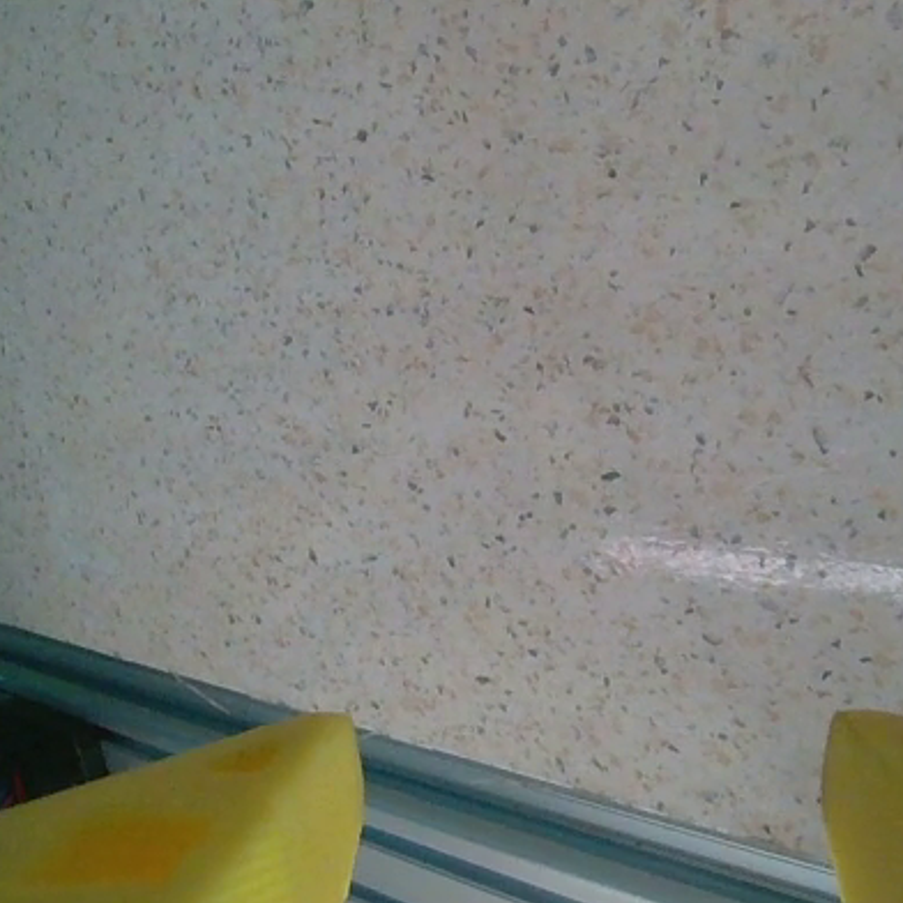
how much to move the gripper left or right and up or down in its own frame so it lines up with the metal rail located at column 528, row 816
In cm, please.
1.7cm left, 16.6cm down.

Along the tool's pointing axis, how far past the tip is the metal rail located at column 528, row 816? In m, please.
0.132m.

